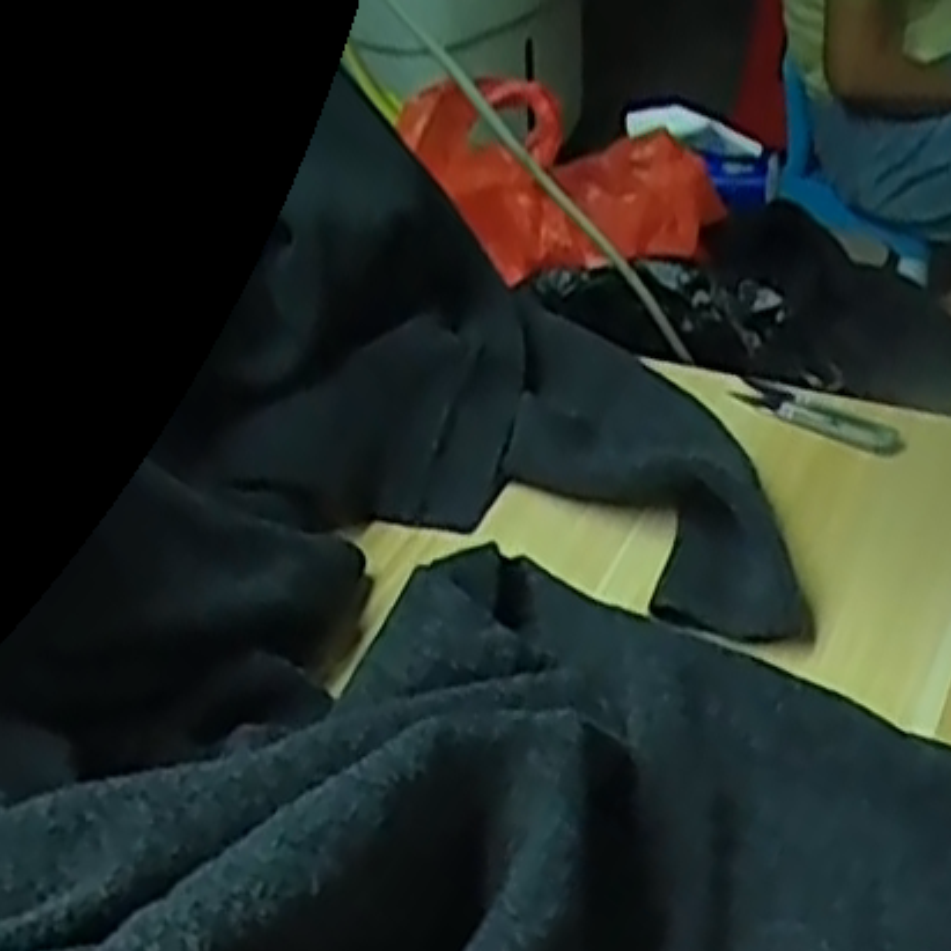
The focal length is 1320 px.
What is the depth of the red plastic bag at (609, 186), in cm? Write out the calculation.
Edges: (397, 123), (701, 248)
Physical size ≈ 26.3 cm
Apparent size = √((701 − 397)² + (248 − 123)²) = 329 px
Distance = focal length × physical size ÷ apparent size = 1320 × 26.3 ÷ 329 = 105.5 cm
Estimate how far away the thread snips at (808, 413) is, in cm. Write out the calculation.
Edges: (746, 389), (903, 449)
Physical size ≈ 9.6 cm
Apparent size = √((903 − 746)² + (449 − 389)²) = 168 px
Distance = focal length × physical size ÷ apparent size = 1320 × 9.6 ÷ 168 = 75.4 cm
